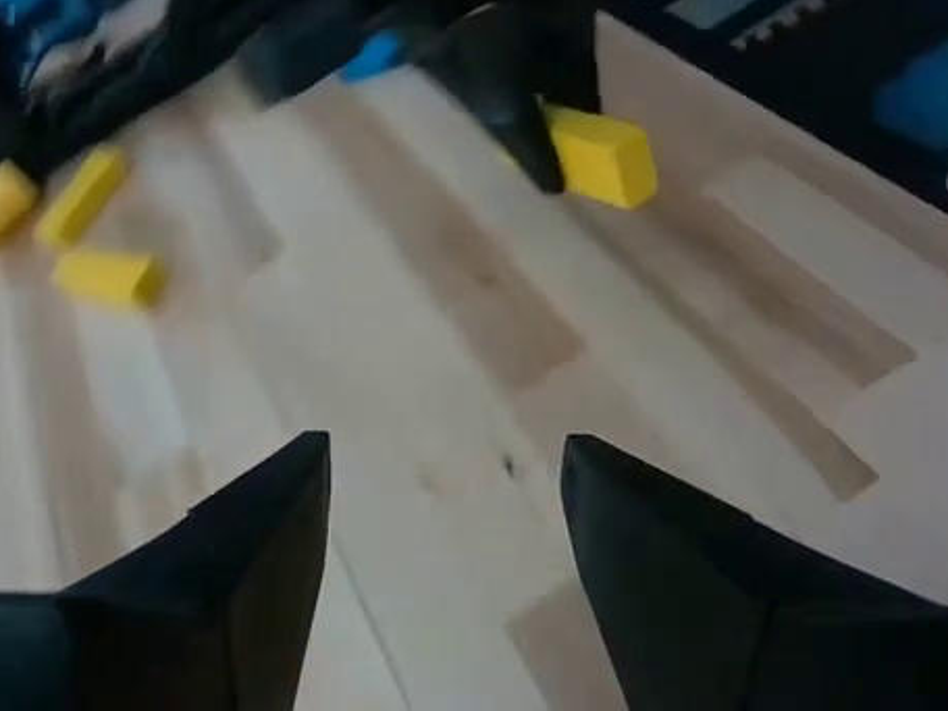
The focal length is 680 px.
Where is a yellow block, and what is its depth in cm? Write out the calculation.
Location: (77, 204)
Edges: (49, 243), (119, 151)
Span in pixels = sqrt((119 - 49)^2 + (243 - 151)^2) = 116 px
True span: about 8.0 cm
Depth = focal length * true span / span in pixels = 680 * 8.0 / 116 = 46.9 cm
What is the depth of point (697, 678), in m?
0.067
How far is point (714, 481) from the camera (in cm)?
23.8
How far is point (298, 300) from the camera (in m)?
0.352
